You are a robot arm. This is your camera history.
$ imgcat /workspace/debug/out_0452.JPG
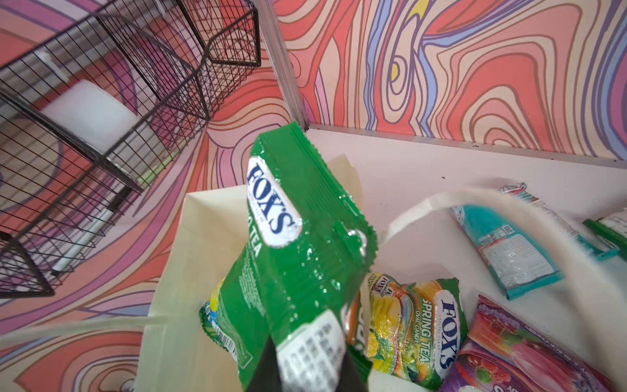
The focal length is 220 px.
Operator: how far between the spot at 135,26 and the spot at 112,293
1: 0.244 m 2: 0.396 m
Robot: 2
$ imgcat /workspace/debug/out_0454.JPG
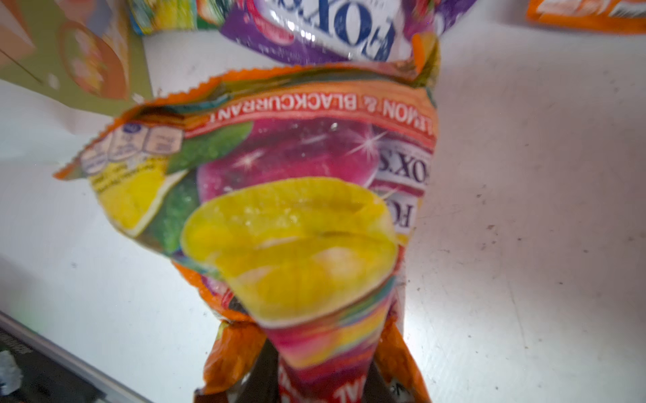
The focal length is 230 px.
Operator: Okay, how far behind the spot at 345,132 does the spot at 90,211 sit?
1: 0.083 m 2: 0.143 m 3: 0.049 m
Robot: 2
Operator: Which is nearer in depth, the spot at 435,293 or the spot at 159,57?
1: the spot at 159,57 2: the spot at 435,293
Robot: 2
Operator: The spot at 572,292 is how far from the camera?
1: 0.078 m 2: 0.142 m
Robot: 2
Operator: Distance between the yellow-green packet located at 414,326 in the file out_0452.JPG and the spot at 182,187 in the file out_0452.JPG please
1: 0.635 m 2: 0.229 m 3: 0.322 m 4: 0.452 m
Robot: 4
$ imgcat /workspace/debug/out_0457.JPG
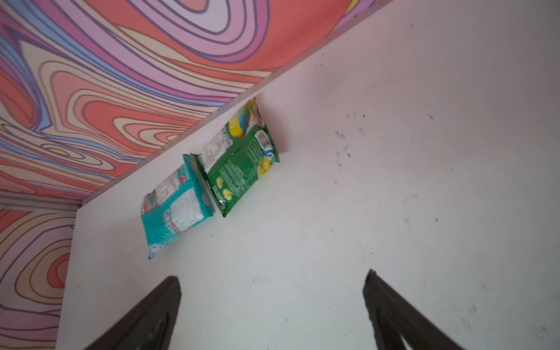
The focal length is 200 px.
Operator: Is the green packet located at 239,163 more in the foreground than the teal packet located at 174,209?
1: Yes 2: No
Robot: 1
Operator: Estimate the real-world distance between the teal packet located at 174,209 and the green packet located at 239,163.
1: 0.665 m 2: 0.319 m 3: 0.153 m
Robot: 3
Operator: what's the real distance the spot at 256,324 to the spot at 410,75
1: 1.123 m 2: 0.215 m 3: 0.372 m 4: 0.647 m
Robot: 3
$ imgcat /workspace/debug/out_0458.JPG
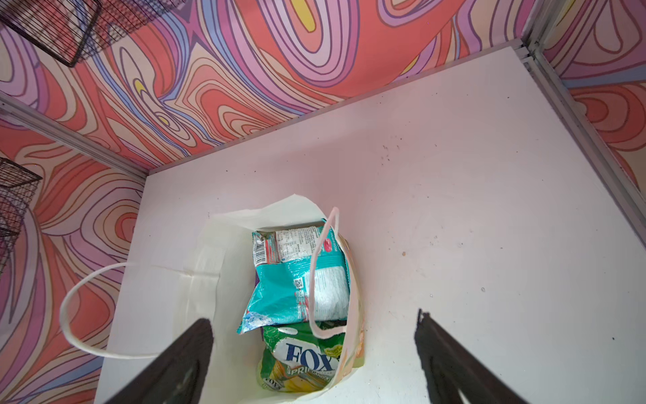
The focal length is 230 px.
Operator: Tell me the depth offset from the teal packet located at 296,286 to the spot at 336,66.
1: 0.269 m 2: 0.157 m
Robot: 1
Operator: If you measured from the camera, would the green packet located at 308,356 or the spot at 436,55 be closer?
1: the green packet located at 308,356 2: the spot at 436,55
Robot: 1
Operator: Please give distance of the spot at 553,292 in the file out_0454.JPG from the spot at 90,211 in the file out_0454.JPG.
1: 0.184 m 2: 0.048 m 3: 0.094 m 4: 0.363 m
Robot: 4
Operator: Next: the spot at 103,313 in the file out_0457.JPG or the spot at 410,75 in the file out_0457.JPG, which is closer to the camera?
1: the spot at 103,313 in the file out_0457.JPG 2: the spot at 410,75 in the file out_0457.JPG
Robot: 2
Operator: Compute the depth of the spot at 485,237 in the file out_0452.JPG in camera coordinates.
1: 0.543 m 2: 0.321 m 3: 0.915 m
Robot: 2
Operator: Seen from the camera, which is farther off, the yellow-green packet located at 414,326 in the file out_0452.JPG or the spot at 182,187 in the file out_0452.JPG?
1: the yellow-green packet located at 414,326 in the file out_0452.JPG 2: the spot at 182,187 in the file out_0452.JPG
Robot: 2
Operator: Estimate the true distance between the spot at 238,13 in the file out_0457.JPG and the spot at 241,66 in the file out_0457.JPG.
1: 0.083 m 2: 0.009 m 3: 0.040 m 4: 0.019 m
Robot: 1
